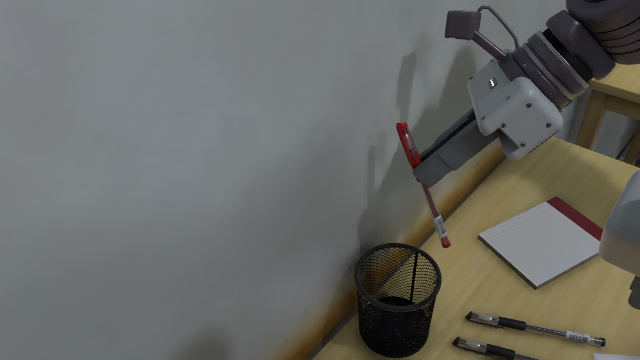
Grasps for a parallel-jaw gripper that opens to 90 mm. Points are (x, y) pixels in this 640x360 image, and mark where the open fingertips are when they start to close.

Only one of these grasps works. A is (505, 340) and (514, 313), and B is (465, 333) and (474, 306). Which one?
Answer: A

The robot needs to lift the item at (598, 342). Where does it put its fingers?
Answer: [[521, 308], [521, 345]]

